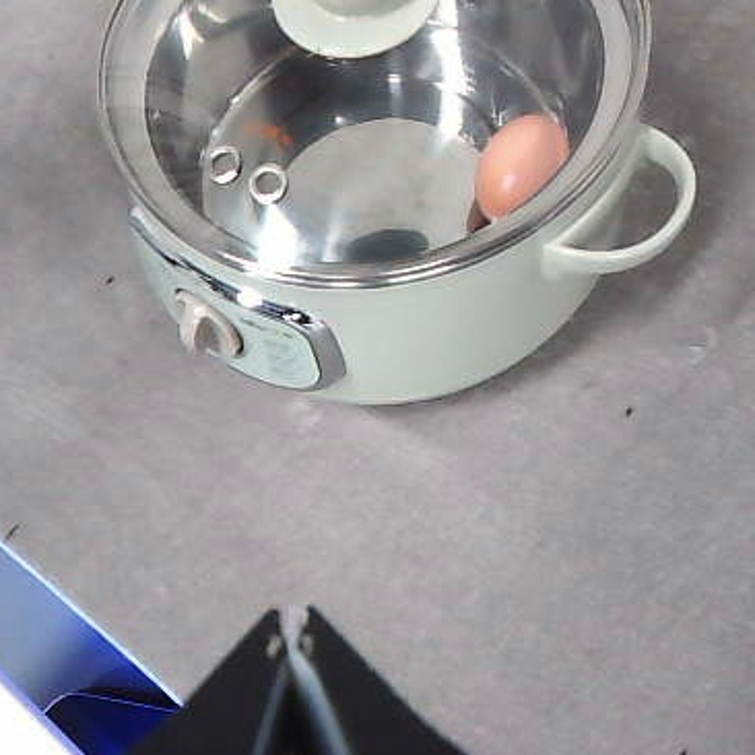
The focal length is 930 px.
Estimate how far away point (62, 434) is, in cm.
51.6
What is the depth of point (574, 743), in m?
0.422
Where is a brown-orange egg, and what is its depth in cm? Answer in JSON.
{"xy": [522, 163], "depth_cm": 43.6}
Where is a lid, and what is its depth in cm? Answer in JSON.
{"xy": [359, 147], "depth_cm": 53.3}
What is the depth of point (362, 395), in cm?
45.3
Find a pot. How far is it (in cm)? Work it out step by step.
Position in the image: (442, 333)
Edge pixels: (126, 183), (698, 183)
Apparent size = 698 - 126 = 572 px
True size ~ 23.9 cm
Depth = focal length * true size / apparent size = 930 * 23.9 / 572 = 38.9 cm
